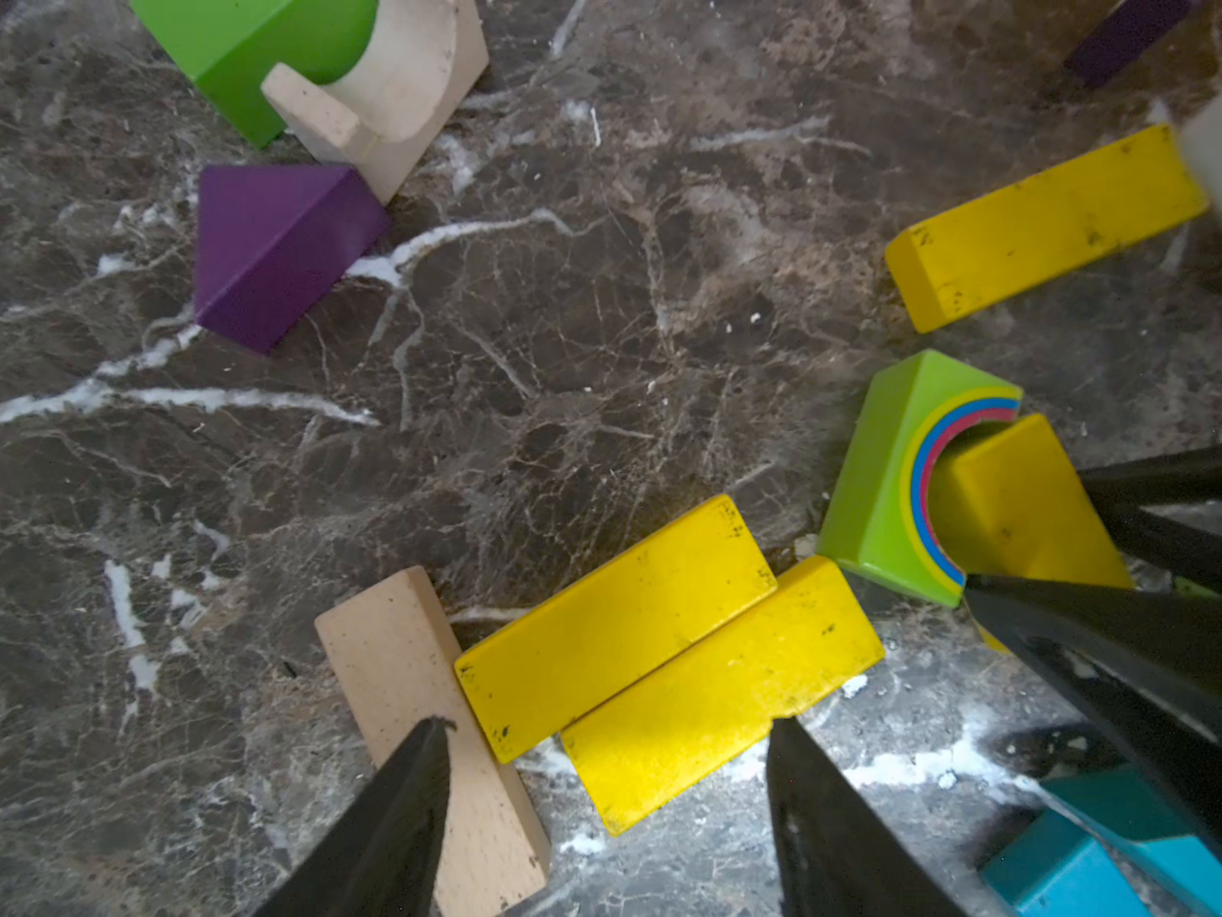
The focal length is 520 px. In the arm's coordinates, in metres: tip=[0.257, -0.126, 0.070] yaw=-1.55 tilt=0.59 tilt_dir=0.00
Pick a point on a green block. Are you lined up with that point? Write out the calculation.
Green block: at (250, 56)
Where the gripper would land: (603, 673)
Offset right in the picture ≈ -0.100 m
Offset up in the picture ≈ 0.162 m
Picture right, in the arm's axes = (cos(yaw), sin(yaw)) = (cos(-1.55), sin(-1.55)) = (0.021, -1.000)
Picture up, in the arm's axes = (-sin(yaw), cos(yaw)) = (1.000, 0.021)
Move = offset right * picture right + offset up * picture up = -0.100 * (0.021, -1.000) + 0.162 * (1.000, 0.021) = (0.160, 0.103) m
Goal = tip + move = (0.257, -0.126) + (0.160, 0.103) = (0.417, -0.023) m
Distance to move = sqrt(0.160^2 + 0.103^2) = 0.190 m
Lined up (within 0.02 m)? 0.190 >= 0.02, so no
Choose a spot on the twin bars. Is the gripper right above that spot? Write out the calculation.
Twin bars: at (618, 629)
Where the gripper would land: (603, 673)
Offset right in the picture ≈ 0.004 m
Offset up in the picture ≈ 0.011 m
Picture right, in the arm's axes = (cos(yaw), sin(yaw)) = (cos(-1.55), sin(-1.55)) = (0.021, -1.000)
Picture up, in the arm's axes = (-sin(yaw), cos(yaw)) = (1.000, 0.021)
Move = offset right * picture right + offset up * picture up = 0.004 * (0.021, -1.000) + 0.011 * (1.000, 0.021) = (0.011, -0.004) m
Goal = tip + move = (0.257, -0.126) + (0.011, -0.004) = (0.268, -0.130) m
Distance to move = sqrt(0.011^2 + (-0.004)^2) = 0.012 m
Lined up (within 0.02 m)? 0.012 < 0.02, so yes
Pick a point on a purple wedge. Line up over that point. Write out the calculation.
Purple wedge: at (276, 255)
Where the gripper would land: (603, 673)
Offset right in the picture ≈ -0.089 m
Offset up in the picture ≈ 0.107 m
Picture right, in the arm's axes = (cos(yaw), sin(yaw)) = (cos(-1.55), sin(-1.55)) = (0.021, -1.000)
Picture up, in the arm's axes = (-sin(yaw), cos(yaw)) = (1.000, 0.021)
Move = offset right * picture right + offset up * picture up = -0.089 * (0.021, -1.000) + 0.107 * (1.000, 0.021) = (0.105, 0.091) m
Goal = tip + move = (0.257, -0.126) + (0.105, 0.091) = (0.362, -0.035) m
Distance to move = sqrt(0.105^2 + 0.091^2) = 0.139 m
Lined up to begin with (within 0.02 m)? 0.139 >= 0.02, so no
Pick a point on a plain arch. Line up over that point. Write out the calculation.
Plain arch: at (387, 85)
Where the gripper would land: (603, 673)
Offset right in the picture ≈ -0.068 m
Offset up in the picture ≈ 0.165 m
Picture right, in the arm's axes = (cos(yaw), sin(yaw)) = (cos(-1.55), sin(-1.55)) = (0.021, -1.000)
Picture up, in the arm's axes = (-sin(yaw), cos(yaw)) = (1.000, 0.021)
Move = offset right * picture right + offset up * picture up = -0.068 * (0.021, -1.000) + 0.165 * (1.000, 0.021) = (0.164, 0.071) m
Goal = tip + move = (0.257, -0.126) + (0.164, 0.071) = (0.421, -0.055) m
Distance to move = sqrt(0.164^2 + 0.071^2) = 0.179 m
Lined up to begin with (within 0.02 m)? 0.179 >= 0.02, so no
